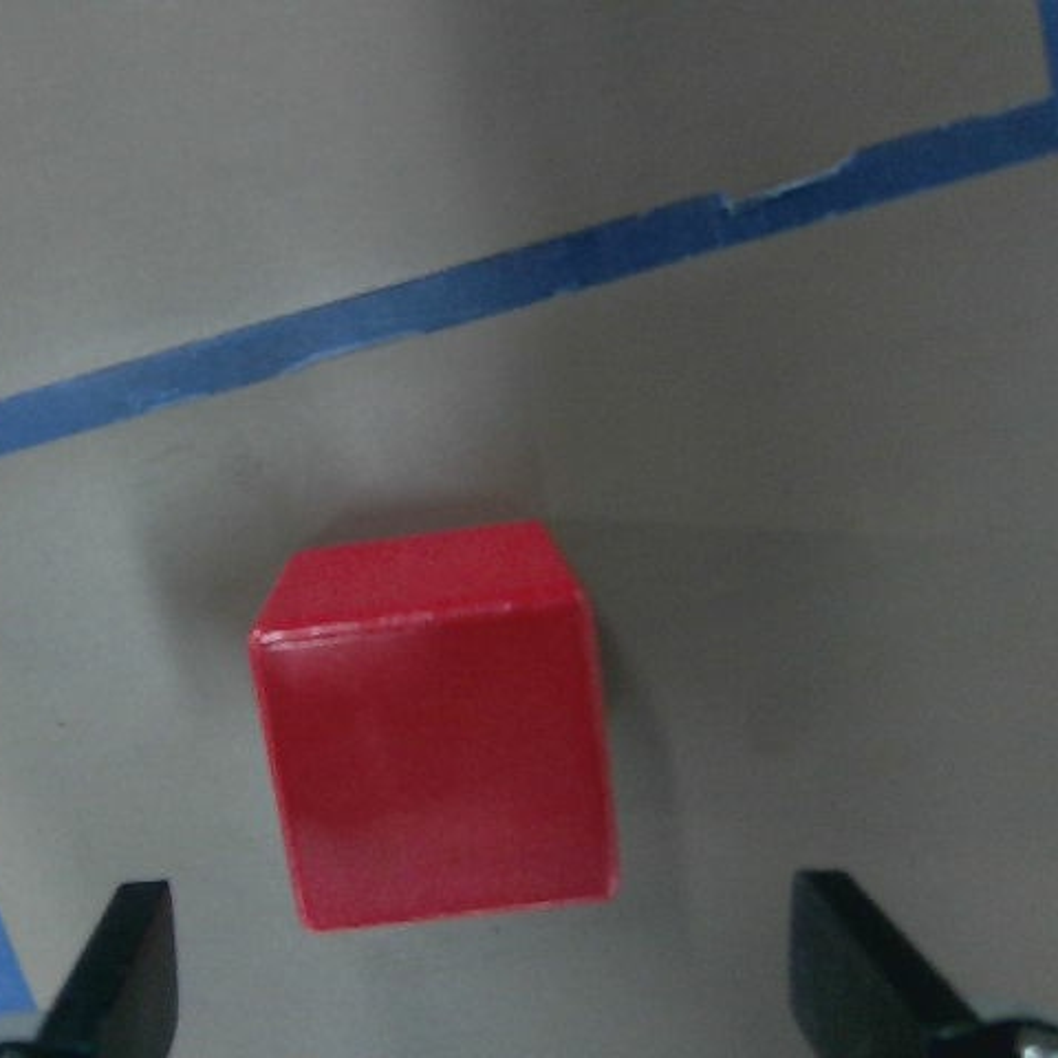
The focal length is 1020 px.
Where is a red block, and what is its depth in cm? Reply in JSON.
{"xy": [426, 673], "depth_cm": 14.7}
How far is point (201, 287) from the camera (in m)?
0.184
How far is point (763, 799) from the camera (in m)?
0.203
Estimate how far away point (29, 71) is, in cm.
17.7
